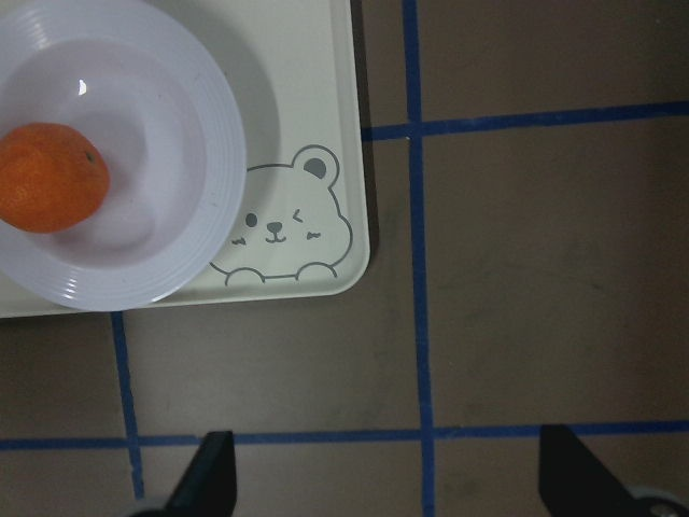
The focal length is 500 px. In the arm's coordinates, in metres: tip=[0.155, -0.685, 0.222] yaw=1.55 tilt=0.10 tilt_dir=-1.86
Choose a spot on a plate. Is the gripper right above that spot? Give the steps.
Plate: pixel (111, 69)
Spot straight below the gripper: (390, 308)
Gap right in the image: about -0.196 m
Gap up in the image: about 0.180 m
Image right, in the arm's axes = (cos(yaw), sin(yaw)) = (cos(1.55), sin(1.55)) = (0.021, 1.000)
Image up, in the arm's axes = (-sin(yaw), cos(yaw)) = (-1.000, 0.021)
Move = gap right * image right + gap up * image up = -0.196 * (0.021, 1.000) + 0.180 * (-1.000, 0.021) = (-0.184, -0.192) m
Goal = tip + move = (0.155, -0.685) + (-0.184, -0.192) = (-0.029, -0.877) m
Distance to move = sqrt((-0.184)^2 + (-0.192)^2) = 0.266 m
Lined up (within 0.02 m)? 0.266 >= 0.02, so no
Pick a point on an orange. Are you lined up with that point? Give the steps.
Orange: pixel (54, 175)
Spot straight below the gripper: (390, 308)
Gap right in the image: about -0.212 m
Gap up in the image: about 0.102 m
Image right, in the arm's axes = (cos(yaw), sin(yaw)) = (cos(1.55), sin(1.55)) = (0.021, 1.000)
Image up, in the arm's axes = (-sin(yaw), cos(yaw)) = (-1.000, 0.021)
Move = gap right * image right + gap up * image up = -0.212 * (0.021, 1.000) + 0.102 * (-1.000, 0.021) = (-0.106, -0.210) m
Goal = tip + move = (0.155, -0.685) + (-0.106, -0.210) = (0.049, -0.895) m
Distance to move = sqrt((-0.106)^2 + (-0.210)^2) = 0.235 m
Lined up (within 0.02 m)? 0.235 >= 0.02, so no
